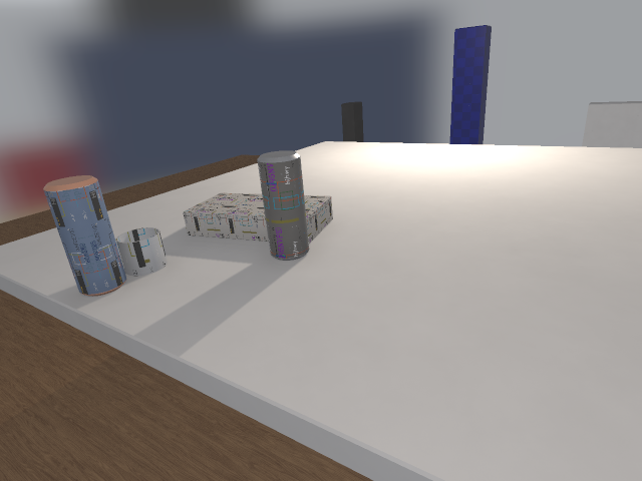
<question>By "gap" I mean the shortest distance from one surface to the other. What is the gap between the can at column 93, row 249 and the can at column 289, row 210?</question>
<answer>18.0 centimeters</answer>
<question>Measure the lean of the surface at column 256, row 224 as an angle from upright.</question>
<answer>0 degrees</answer>
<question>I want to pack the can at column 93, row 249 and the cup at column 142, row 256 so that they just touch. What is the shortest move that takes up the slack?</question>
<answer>0.7 centimeters</answer>
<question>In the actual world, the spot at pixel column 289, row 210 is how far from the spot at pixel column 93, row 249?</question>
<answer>22.5 centimeters</answer>
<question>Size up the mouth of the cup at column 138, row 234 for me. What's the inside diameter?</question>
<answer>5.0 centimeters</answer>
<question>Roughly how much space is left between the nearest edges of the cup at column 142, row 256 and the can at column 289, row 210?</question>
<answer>14.0 centimeters</answer>
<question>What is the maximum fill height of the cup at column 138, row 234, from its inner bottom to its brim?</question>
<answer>4.3 centimeters</answer>
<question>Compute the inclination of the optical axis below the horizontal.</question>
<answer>22 degrees</answer>
